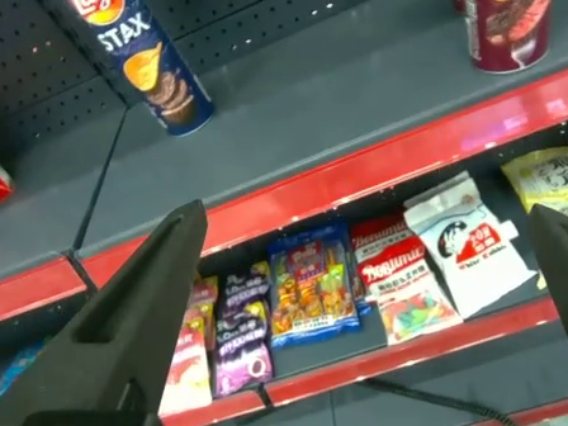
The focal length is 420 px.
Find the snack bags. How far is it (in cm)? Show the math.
Pixel: (312, 279)
Endpoints: (272, 292), (356, 275)
Size in the image = √((356 - 272)² + (292 - 275)²) = 86 px
True size ≈ 16.0 cm
Depth = focal length × true size / size in the image = 420 × 16.0 / 86 = 78.1 cm
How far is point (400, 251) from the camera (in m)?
0.737
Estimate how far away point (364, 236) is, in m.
0.828
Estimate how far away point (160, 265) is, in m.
0.100
